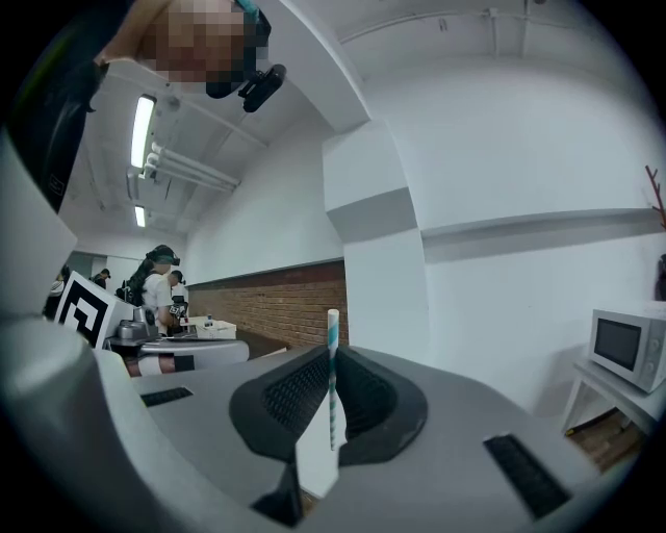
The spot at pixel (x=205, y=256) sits 236.5 centimeters from the camera.
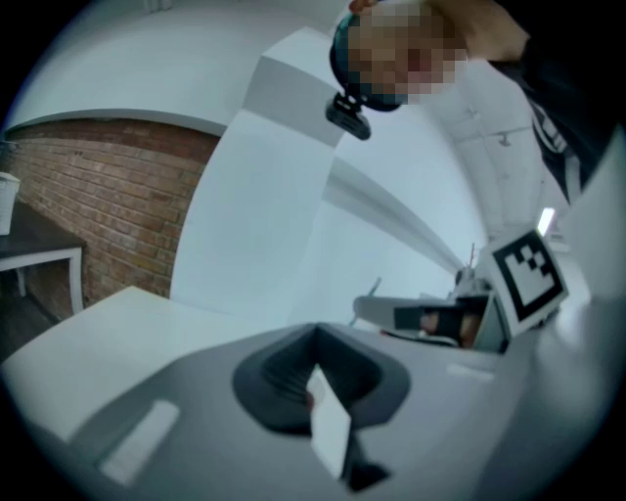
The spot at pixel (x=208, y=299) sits 39.3 centimeters from the camera.
